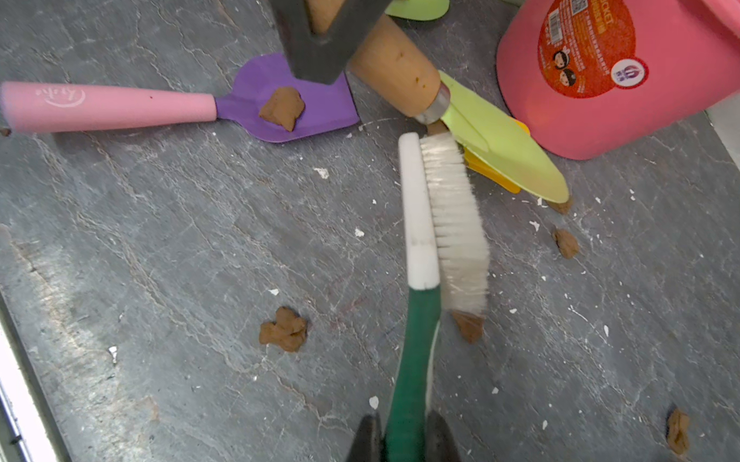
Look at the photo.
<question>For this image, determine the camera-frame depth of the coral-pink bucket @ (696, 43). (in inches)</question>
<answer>8.0 inches or so.</answer>
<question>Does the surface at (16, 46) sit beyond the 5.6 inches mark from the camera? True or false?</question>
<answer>true</answer>
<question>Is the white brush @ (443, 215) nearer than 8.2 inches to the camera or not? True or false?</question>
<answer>true</answer>
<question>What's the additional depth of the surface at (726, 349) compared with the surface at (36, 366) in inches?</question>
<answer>Looks like 5.3 inches.</answer>
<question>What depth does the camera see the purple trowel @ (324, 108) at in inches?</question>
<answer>Around 11.5 inches.</answer>
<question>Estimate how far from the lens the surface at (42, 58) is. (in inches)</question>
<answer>Maybe 10.1 inches.</answer>
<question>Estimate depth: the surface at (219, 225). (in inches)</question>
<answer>Looks like 10.1 inches.</answer>
